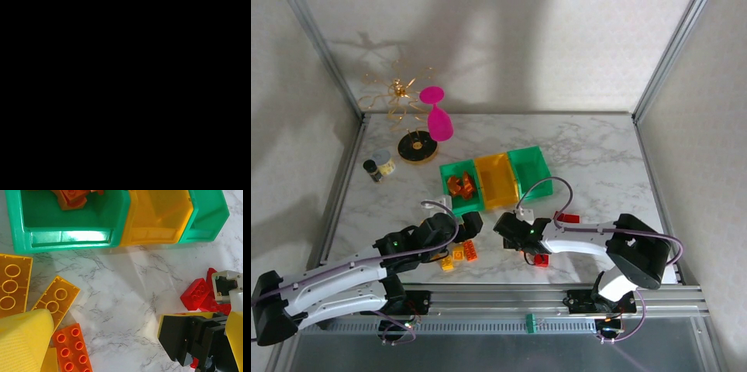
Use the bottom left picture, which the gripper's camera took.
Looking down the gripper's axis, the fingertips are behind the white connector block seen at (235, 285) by 9.3 centimeters.
